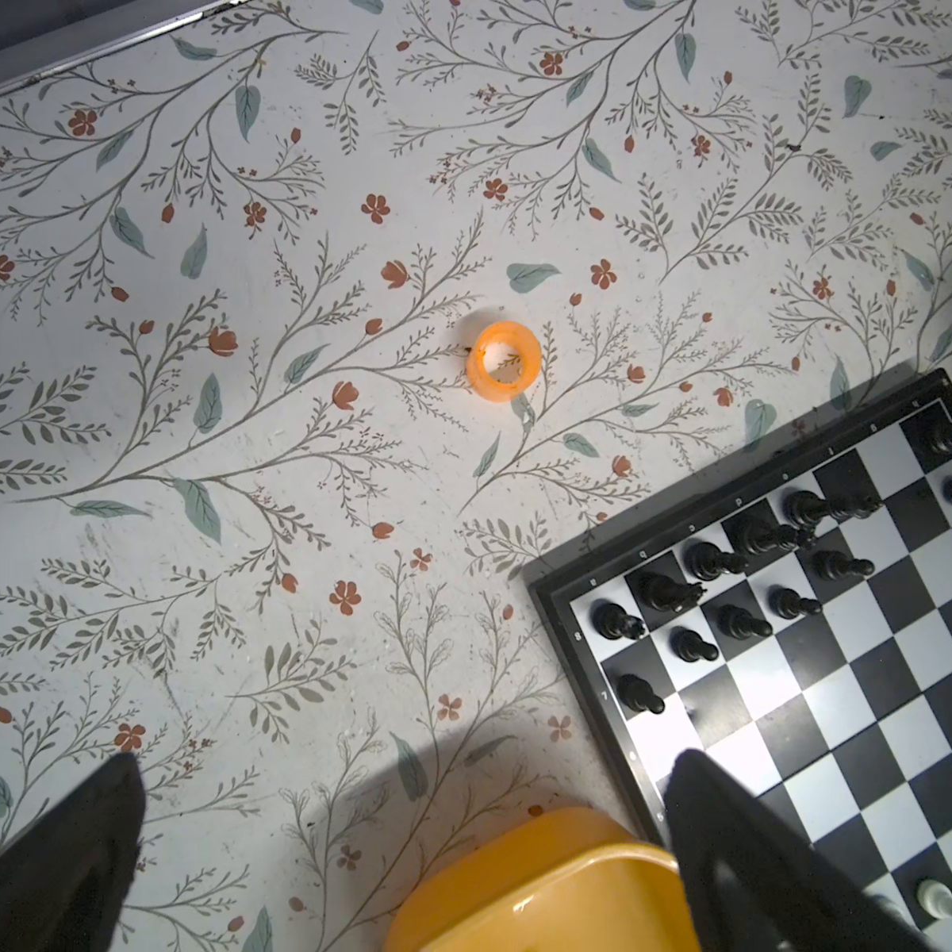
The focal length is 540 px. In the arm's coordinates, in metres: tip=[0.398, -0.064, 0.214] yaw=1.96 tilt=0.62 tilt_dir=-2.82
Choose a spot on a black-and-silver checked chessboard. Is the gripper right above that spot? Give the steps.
Black-and-silver checked chessboard: pixel (919, 712)
Going straight down, the gripper lands at: (381, 636)
Offset right in the picture ≈ 0.296 m
Offset up in the picture ≈ -0.040 m
Picture right, in the arm's axes = (cos(yaw), sin(yaw)) = (cos(1.96), sin(1.96)) = (-0.379, 0.925)
Picture up, in the arm's axes = (-sin(yaw), cos(yaw)) = (-0.925, -0.379)
Move = offset right · picture right + offset up · picture up = 0.296 · (-0.379, 0.925) + (-0.040) · (-0.925, -0.379) = (-0.075, 0.289) m
Target = tip + move = (0.398, -0.064) + (-0.075, 0.289) = (0.323, 0.225) m
Distance to move = √((-0.075)² + 0.289²) = 0.299 m
Lined up (within 0.02 m)? 0.299 ≥ 0.02, so no
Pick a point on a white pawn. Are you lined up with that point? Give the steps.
White pawn: pixel (935, 897)
Going straight down, the gripper lands at: (381, 636)
Offset right in the picture ≈ 0.287 m
Offset up in the picture ≈ -0.125 m
Picture right, in the arm's axes = (cos(yaw), sin(yaw)) = (cos(1.96), sin(1.96)) = (-0.379, 0.925)
Picture up, in the arm's axes = (-sin(yaw), cos(yaw)) = (-0.925, -0.379)
Move = offset right · picture right + offset up · picture up = 0.287 · (-0.379, 0.925) + (-0.125) · (-0.925, -0.379) = (0.007, 0.313) m
Target = tip + move = (0.398, -0.064) + (0.007, 0.313) = (0.405, 0.249) m
Distance to move = √(0.007² + 0.313²) = 0.313 m
Lined up (within 0.02 m)? 0.313 ≥ 0.02, so no
